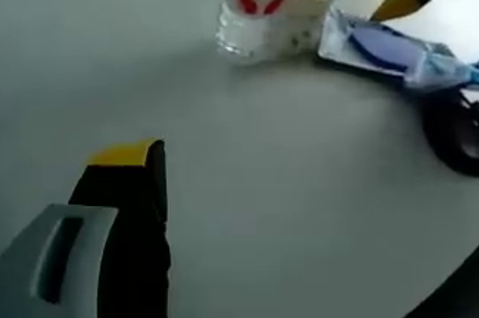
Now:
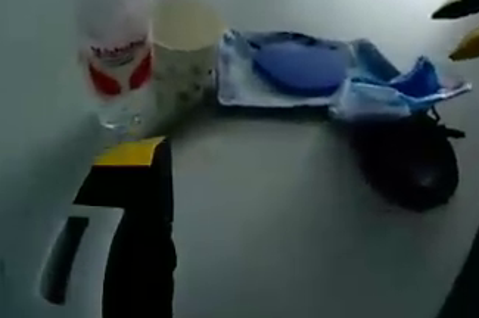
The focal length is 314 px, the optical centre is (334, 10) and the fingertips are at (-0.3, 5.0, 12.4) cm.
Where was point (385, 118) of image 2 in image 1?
[446, 85]
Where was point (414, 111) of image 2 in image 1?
[471, 87]
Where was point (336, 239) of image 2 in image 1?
[391, 176]
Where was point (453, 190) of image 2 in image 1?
out of view
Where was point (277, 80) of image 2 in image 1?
[367, 51]
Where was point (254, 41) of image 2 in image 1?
[352, 22]
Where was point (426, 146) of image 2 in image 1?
[476, 129]
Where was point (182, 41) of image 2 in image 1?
out of view
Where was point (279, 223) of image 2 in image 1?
[348, 150]
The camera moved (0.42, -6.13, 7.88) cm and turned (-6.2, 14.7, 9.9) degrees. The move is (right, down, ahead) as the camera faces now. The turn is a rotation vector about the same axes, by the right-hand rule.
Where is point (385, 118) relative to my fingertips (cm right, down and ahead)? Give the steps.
Same point in image 1: (446, 85)
Lens distortion: small
Corrected for the turn = (446, 85) rotated by (6.2, -14.7, -9.9) degrees = (368, 35)
Shift in y = 35 - 118 = -83 px
Pixels from centre = 35 - 10 = 25 px
Depth = (focal length * move down - pixels from centre * move ahead) / shift = (314 * (-6.13) - 25 * 7.88) / (-83) = (-1924.82 - 197) / (-83) = -2121.82 / (-83) = 25.6 cm
Right of the camera: about 4.4 cm
Down from the camera: about 9.3 cm
Offset = (right, down, depth) - fingertips = (4.4, 9.3, 25.6) - (-0.3, 5.0, 12.4) = (4.7, 4.3, 13.2) cm
Between the fingers? no
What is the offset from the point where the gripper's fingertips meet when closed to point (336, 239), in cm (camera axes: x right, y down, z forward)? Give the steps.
Same point in image 1: (391, 176)
Lens distortion: too large to triangulate
Depth: about 19.3 cm
Right of the camera: about 0.2 cm
Down from the camera: about 17.5 cm
Offset = (right, down, depth) - fingertips = (0.2, 17.5, 19.3) - (-0.3, 5.0, 12.4) = (0.5, 12.5, 6.9) cm
Between the fingers? no
